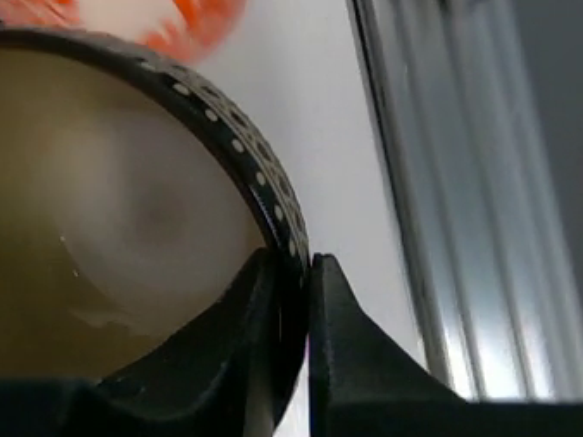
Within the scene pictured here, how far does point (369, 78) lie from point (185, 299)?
24.0cm

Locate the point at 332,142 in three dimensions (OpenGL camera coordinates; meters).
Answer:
(0.022, 0.042, -0.367)

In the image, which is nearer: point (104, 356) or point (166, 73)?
point (166, 73)

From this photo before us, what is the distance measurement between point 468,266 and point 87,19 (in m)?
0.239

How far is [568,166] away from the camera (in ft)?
1.336

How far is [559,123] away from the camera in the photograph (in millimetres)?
410

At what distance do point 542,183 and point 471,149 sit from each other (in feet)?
0.168

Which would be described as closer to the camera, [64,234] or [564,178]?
[64,234]

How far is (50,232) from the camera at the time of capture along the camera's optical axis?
17.7 centimetres

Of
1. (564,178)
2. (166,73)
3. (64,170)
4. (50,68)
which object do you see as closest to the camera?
(166,73)

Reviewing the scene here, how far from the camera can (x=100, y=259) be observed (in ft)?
0.587

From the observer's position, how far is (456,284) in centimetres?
37.4

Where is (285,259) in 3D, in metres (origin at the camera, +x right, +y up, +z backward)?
(-0.001, -0.008, -0.130)

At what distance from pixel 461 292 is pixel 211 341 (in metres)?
0.300

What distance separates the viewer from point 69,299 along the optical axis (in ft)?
0.590

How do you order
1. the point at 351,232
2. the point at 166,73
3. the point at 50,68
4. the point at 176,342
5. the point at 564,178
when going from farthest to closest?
the point at 564,178, the point at 351,232, the point at 50,68, the point at 166,73, the point at 176,342

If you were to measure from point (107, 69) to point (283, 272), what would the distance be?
5.0 centimetres

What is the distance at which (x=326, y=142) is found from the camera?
0.366m

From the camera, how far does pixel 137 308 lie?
0.586ft

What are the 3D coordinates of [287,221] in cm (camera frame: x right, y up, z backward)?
(-0.1, -0.1, -13.1)

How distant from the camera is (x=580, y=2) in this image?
1.403 ft

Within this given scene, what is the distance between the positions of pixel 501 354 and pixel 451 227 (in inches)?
3.03

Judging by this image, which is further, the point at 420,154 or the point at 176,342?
the point at 420,154
